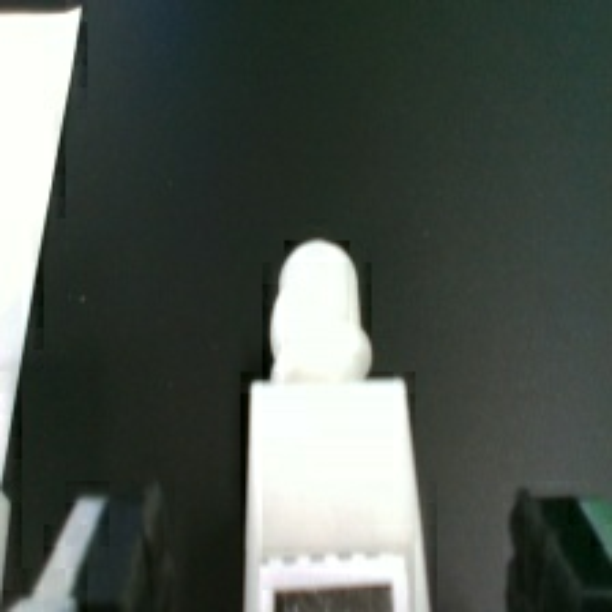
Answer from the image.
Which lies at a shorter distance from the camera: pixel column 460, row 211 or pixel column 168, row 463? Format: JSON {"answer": "pixel column 168, row 463"}
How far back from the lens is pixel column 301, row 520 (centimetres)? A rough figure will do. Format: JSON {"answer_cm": 7}
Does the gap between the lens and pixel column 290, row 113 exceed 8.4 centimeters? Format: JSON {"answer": true}
